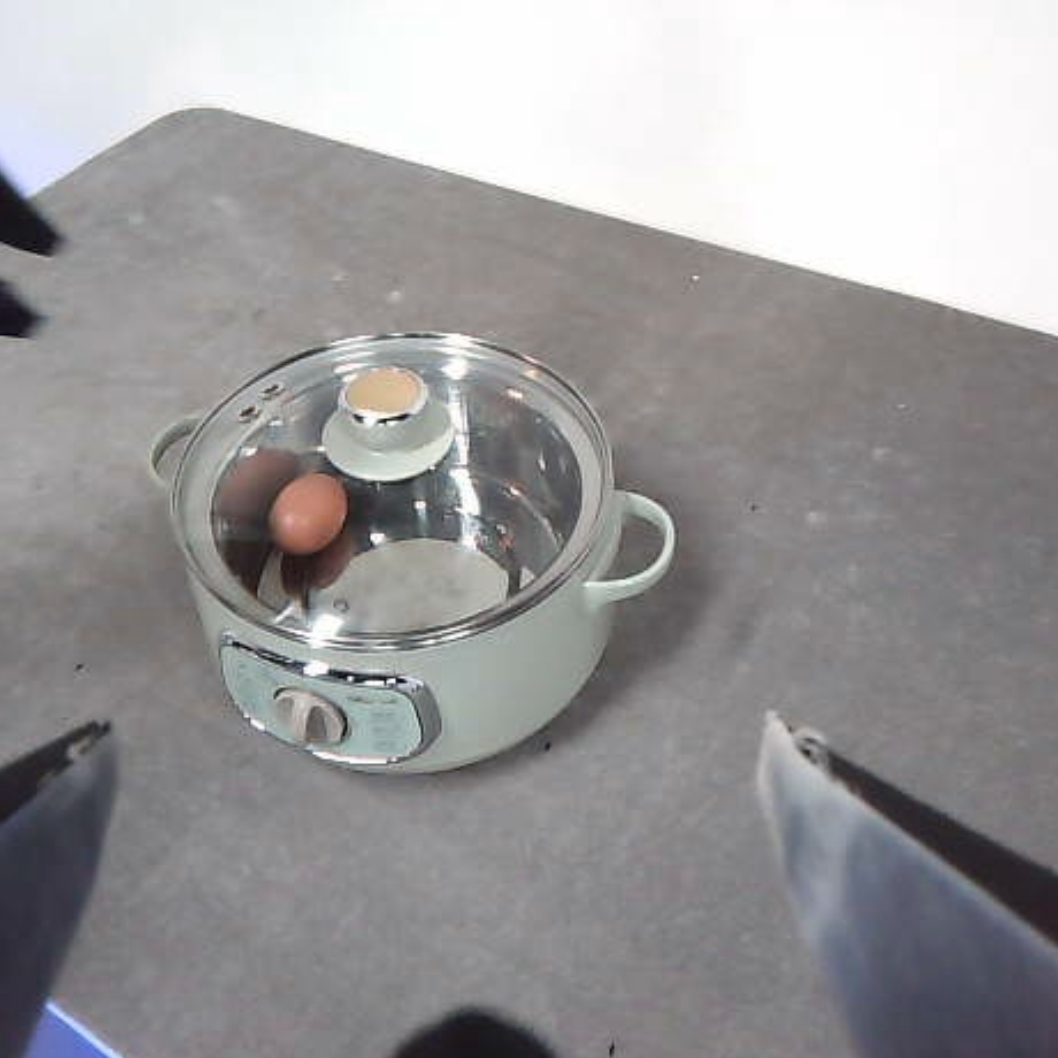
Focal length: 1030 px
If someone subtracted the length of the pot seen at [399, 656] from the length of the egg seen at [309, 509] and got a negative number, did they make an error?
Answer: no
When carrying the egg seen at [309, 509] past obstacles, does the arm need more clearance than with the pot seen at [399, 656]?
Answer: no
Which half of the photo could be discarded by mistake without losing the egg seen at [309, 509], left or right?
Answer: right
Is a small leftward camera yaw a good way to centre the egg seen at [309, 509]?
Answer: yes
